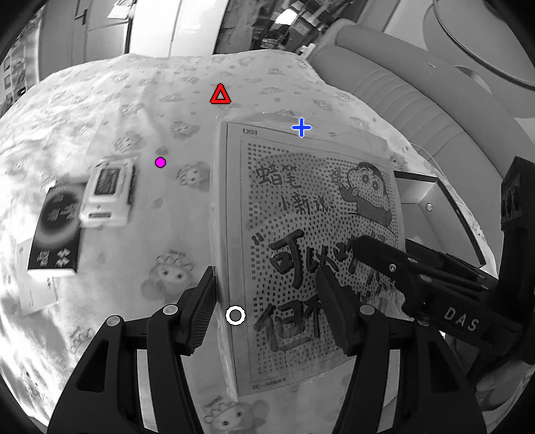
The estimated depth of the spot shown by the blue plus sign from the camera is 13.8cm.
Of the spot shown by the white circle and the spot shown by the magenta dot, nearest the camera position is the spot shown by the white circle.
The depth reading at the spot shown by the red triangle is 63.1cm.
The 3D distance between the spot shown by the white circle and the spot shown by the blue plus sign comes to 13.0cm.
